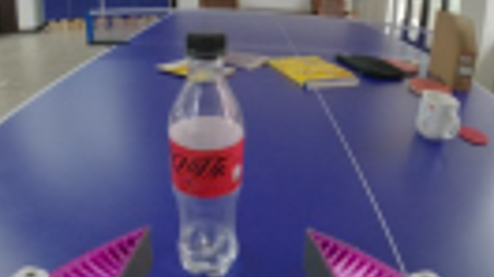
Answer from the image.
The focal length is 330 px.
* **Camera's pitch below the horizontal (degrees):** 28 degrees
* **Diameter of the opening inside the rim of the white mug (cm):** 8 centimetres
